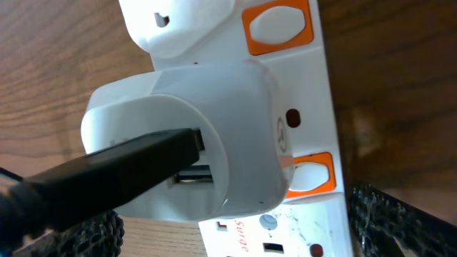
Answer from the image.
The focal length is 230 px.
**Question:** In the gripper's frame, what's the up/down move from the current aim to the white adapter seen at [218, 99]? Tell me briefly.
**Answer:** You need 5.4 centimetres up.

